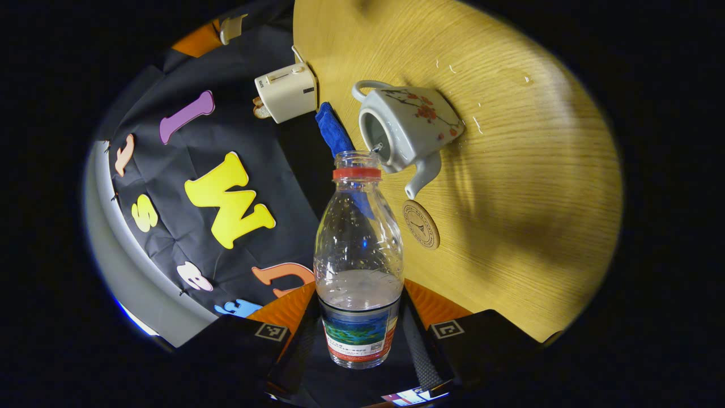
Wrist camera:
Question: Give the depth of the spot at pixel [366, 73] relative to the camera.
Answer: 179 mm

Question: What's the camera's distance to the spot at pixel [293, 301]?
Answer: 95 mm

Question: Estimate the distance between the camera and the spot at pixel [346, 224].
Answer: 92 mm

Question: Give me the range from the camera to the spot at pixel [514, 241].
Answer: 115 mm

